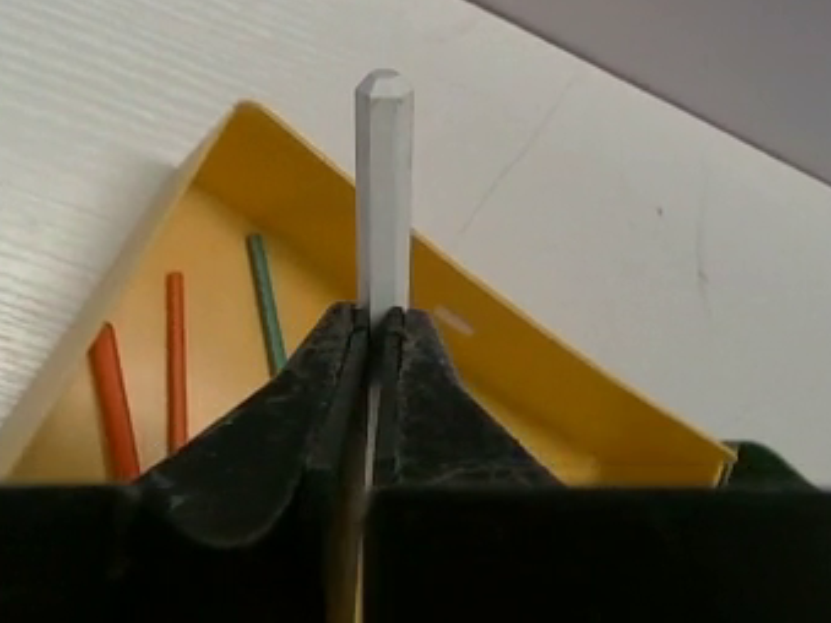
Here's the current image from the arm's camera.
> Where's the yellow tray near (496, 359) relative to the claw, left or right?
right
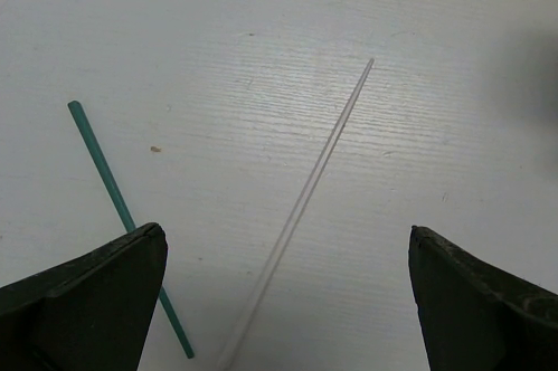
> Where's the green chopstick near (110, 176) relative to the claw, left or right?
left
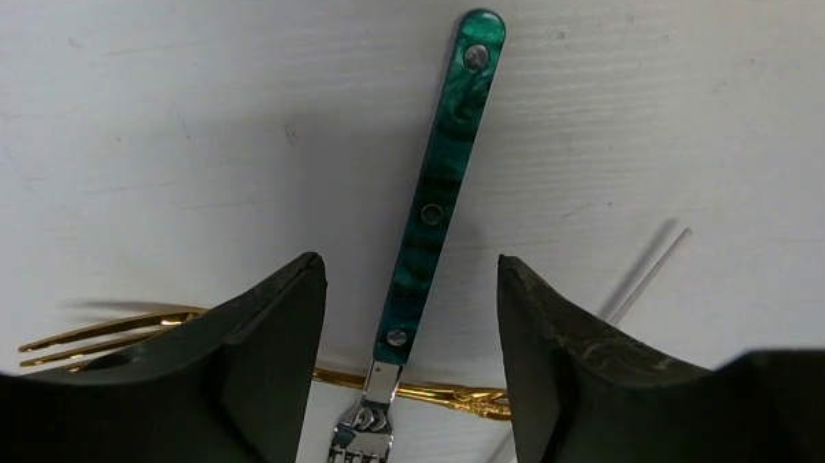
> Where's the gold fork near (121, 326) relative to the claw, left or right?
left
